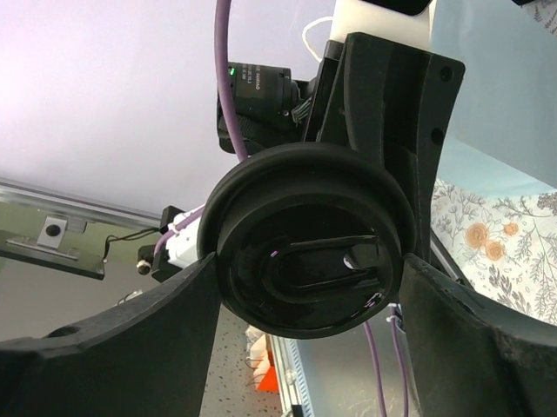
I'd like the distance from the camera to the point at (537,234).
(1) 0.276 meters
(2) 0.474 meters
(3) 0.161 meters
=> 2
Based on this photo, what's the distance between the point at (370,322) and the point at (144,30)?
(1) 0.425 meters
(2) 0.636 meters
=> 2
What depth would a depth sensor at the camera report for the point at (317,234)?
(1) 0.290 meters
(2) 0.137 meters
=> 2
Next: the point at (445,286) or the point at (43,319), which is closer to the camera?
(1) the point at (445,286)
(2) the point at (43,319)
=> 1
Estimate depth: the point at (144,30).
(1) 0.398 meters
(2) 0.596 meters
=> 2
